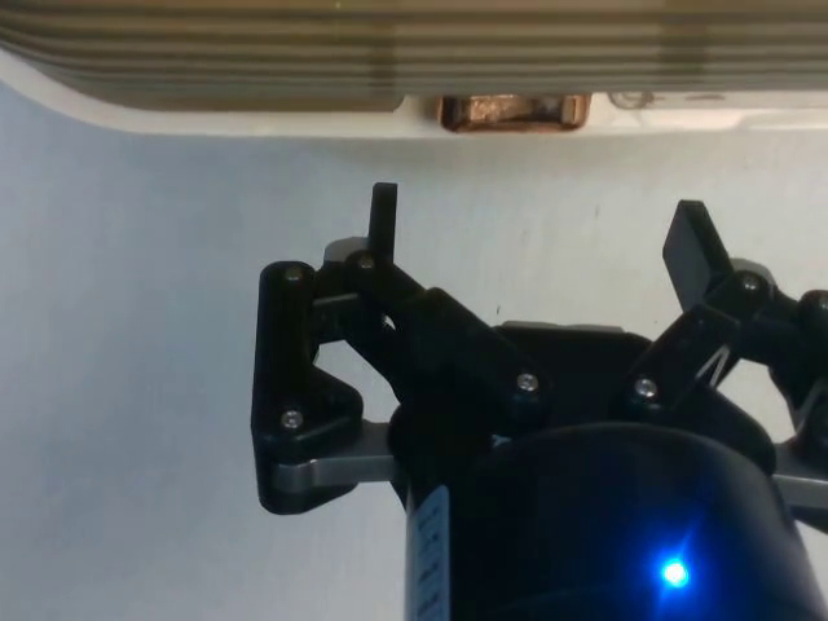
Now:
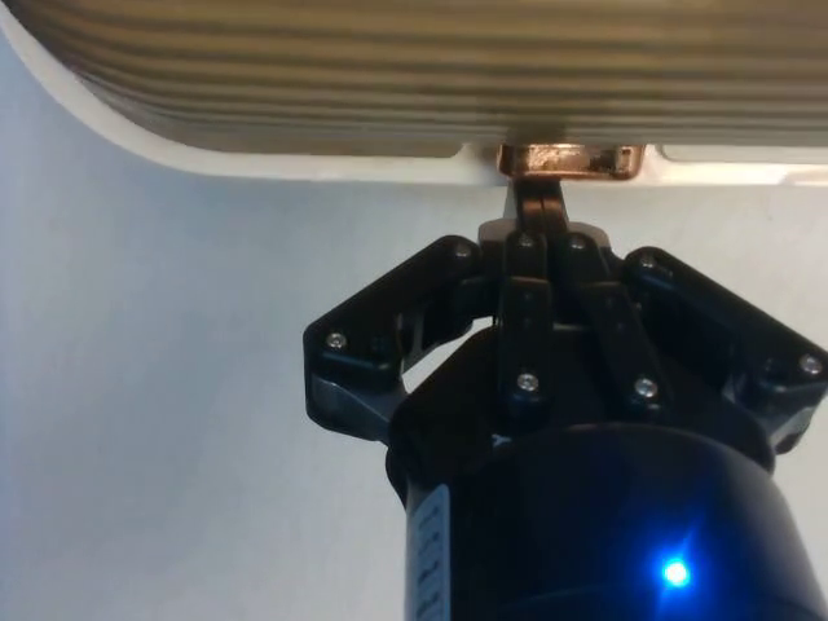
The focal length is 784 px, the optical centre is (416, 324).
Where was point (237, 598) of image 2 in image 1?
[203, 576]
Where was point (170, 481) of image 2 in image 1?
[126, 457]
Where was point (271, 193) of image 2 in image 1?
[218, 148]
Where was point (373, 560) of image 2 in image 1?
[342, 534]
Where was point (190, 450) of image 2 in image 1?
[146, 424]
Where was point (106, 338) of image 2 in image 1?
[51, 307]
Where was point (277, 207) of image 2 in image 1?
[225, 163]
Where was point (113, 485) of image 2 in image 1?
[67, 462]
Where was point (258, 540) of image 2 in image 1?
[221, 516]
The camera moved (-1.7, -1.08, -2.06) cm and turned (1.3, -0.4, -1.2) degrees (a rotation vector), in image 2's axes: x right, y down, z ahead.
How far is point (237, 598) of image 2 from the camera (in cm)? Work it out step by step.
Match in image 1: (203, 576)
Lens distortion: small
Without the rotation = (203, 576) rotated by (-1.3, 0.4, 1.2) degrees = (202, 591)
Disparity in x = 202 - 237 = -35 px
Pixels from centre = 202 - 416 = -214 px
Depth = (focal length · move right - pixels from centre · move ahead) / disparity = (784 · (-1.7) - (-214) · (-2.06)) / (-35) = (-1332.8 - 440.84) / (-35) = -1773.64 / (-35) = 50.7 cm
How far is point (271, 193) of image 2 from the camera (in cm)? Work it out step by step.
Match in image 1: (218, 148)
Lens distortion: small
Without the rotation = (218, 148) rotated by (-1.3, 0.4, 1.2) degrees = (228, 163)
Disparity in x = 228 - 271 = -43 px
Pixels from centre = 228 - 416 = -188 px
Depth = (focal length · move right - pixels from centre · move ahead) / disparity = (784 · (-1.7) - (-188) · (-2.06)) / (-43) = (-1332.8 - 387.28) / (-43) = -1720.08 / (-43) = 40.0 cm
